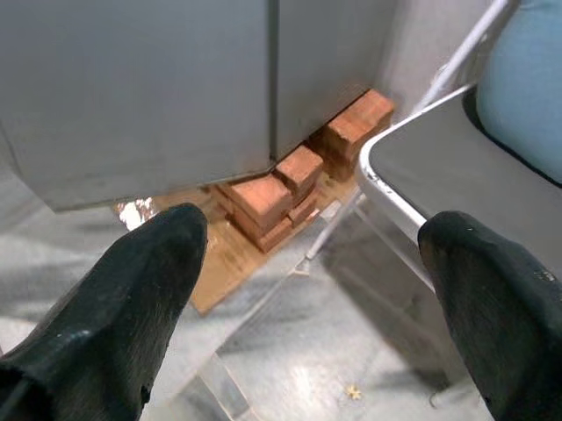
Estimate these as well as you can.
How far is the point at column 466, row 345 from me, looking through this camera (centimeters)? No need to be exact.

Approximately 8 centimeters.

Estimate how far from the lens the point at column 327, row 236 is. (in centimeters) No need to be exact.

88 centimeters from the camera.

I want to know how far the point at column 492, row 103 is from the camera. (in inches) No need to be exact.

23 inches or so.

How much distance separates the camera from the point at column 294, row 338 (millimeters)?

The depth is 821 millimeters.

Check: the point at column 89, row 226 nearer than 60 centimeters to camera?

no

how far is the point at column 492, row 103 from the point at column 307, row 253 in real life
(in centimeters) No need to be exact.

About 53 centimeters.

